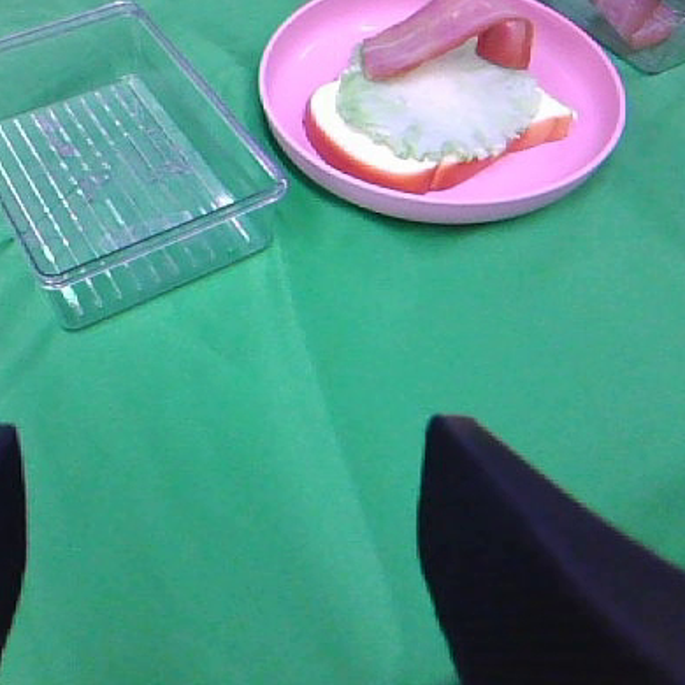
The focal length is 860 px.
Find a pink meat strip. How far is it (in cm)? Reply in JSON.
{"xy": [464, 11], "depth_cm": 50.7}
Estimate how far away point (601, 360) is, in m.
0.419
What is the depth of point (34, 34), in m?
0.527
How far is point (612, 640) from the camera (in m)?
0.069
